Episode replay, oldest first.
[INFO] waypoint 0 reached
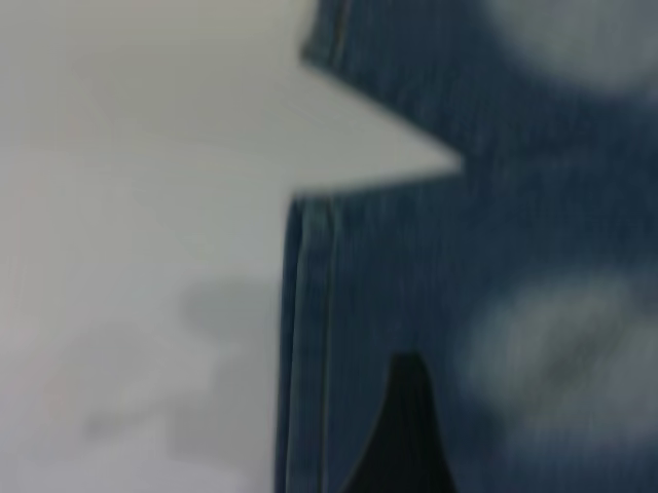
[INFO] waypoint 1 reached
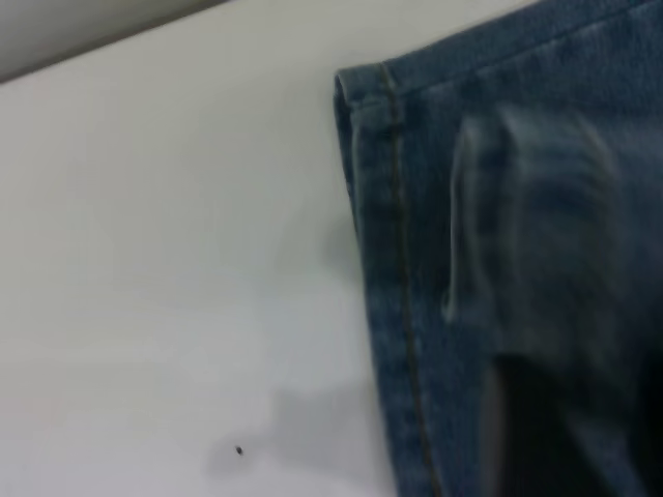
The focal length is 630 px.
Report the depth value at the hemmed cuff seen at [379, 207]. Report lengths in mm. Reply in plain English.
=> It's roughly 238 mm from the lens.
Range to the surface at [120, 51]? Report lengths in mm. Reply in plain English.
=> Roughly 295 mm from the viewpoint.
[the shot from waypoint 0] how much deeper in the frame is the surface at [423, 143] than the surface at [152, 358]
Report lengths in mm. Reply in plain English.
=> That's about 47 mm.
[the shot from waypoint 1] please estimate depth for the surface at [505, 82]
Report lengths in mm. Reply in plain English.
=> Somewhere near 237 mm.
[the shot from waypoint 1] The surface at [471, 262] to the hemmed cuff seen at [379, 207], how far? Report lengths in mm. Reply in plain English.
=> roughly 40 mm
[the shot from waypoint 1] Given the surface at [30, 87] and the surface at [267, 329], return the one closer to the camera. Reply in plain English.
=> That would be the surface at [267, 329].
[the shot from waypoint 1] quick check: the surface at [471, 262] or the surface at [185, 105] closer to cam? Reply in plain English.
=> Closer: the surface at [471, 262]
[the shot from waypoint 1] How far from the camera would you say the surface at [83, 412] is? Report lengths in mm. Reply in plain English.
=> I'd say 257 mm.
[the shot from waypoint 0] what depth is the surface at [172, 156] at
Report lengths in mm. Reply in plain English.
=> About 348 mm.
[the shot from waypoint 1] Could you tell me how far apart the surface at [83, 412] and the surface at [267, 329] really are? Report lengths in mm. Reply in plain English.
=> Roughly 81 mm.
